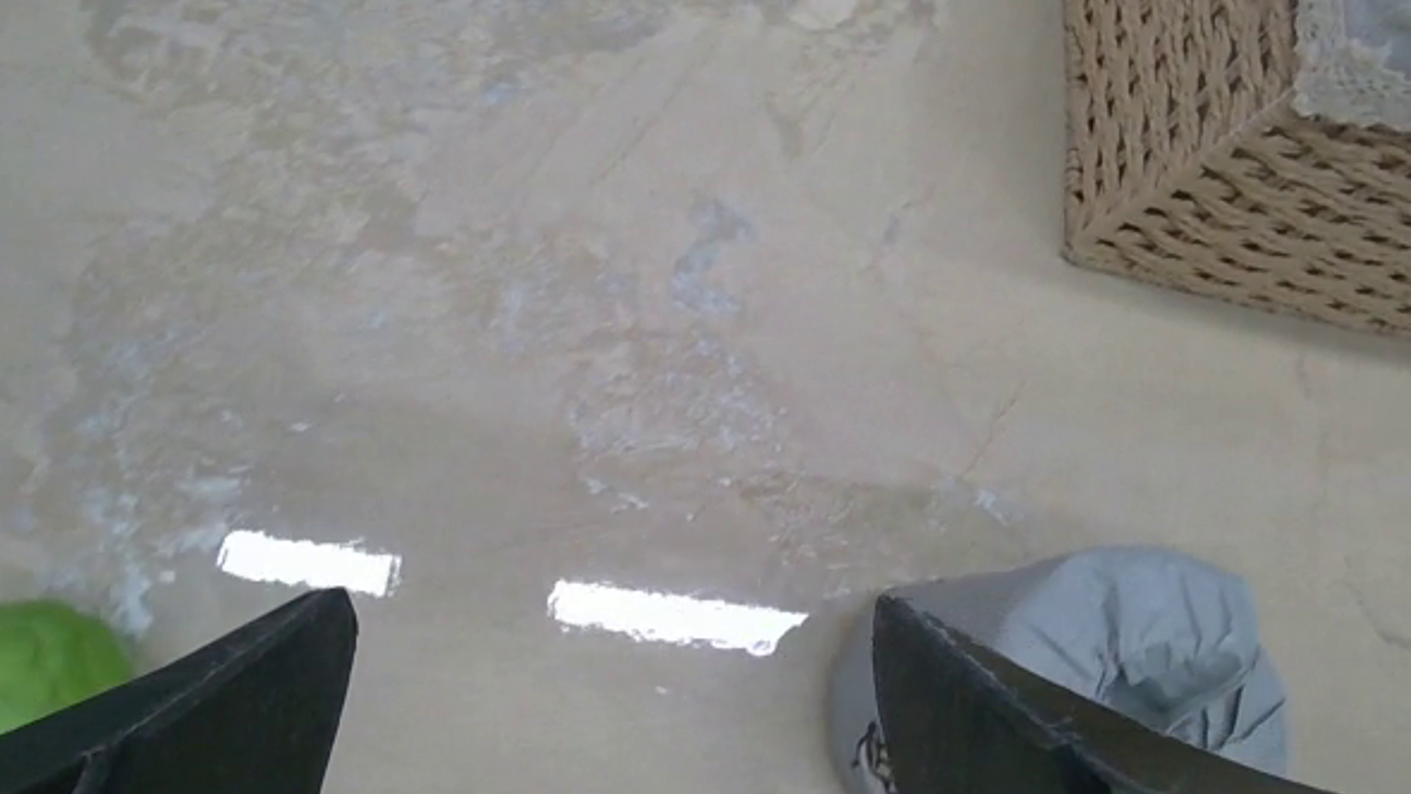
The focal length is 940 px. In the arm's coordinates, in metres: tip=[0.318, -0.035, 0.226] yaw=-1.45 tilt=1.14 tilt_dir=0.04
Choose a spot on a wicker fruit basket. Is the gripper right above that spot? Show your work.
Wicker fruit basket: at (1206, 187)
Where the gripper would land: (531, 687)
Error right in the picture ≈ 0.257 m
Error up in the picture ≈ 0.194 m
Picture right, in the arm's axes = (cos(yaw), sin(yaw)) = (cos(-1.45), sin(-1.45)) = (0.121, -0.993)
Picture up, in the arm's axes = (-sin(yaw), cos(yaw)) = (0.993, 0.121)
Move = error right · picture right + error up · picture up = 0.257 · (0.121, -0.993) + 0.194 · (0.993, 0.121) = (0.224, -0.232) m
New position = tip + move = (0.318, -0.035) + (0.224, -0.232) = (0.542, -0.267) m
Distance to move = √(0.224² + (-0.232)²) = 0.322 m
Lined up (within 0.02 m)? 0.322 ≥ 0.02, so no
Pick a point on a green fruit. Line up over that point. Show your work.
Green fruit: at (5, 666)
Where the gripper would land: (531, 687)
Error right in the picture ≈ -0.150 m
Error up in the picture ≈ 0.000 m
Picture right, in the arm's axes = (cos(yaw), sin(yaw)) = (cos(-1.45), sin(-1.45)) = (0.121, -0.993)
Picture up, in the arm's axes = (-sin(yaw), cos(yaw)) = (0.993, 0.121)
Move = error right · picture right + error up · picture up = -0.150 · (0.121, -0.993) + 0.000 · (0.993, 0.121) = (-0.018, 0.149) m
New position = tip + move = (0.318, -0.035) + (-0.018, 0.149) = (0.300, 0.114) m
Distance to move = √((-0.018)² + 0.149²) = 0.150 m
Lined up already (within 0.02 m)? 0.150 ≥ 0.02, so no
